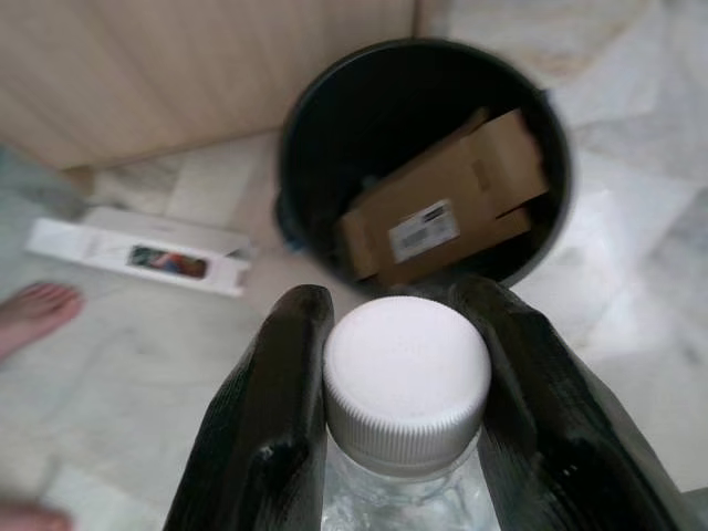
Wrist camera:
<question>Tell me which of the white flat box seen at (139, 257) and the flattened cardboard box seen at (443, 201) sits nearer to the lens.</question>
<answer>the flattened cardboard box</answer>
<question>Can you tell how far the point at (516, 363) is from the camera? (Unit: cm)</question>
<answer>approximately 6.7cm</answer>
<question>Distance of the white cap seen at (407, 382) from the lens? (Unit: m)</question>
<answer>approximately 0.073m</answer>
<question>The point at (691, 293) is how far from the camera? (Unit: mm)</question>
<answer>approximately 682mm</answer>
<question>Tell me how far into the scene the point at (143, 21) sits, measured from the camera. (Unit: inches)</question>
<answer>approximately 18.9in</answer>
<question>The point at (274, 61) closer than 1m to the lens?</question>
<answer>yes</answer>
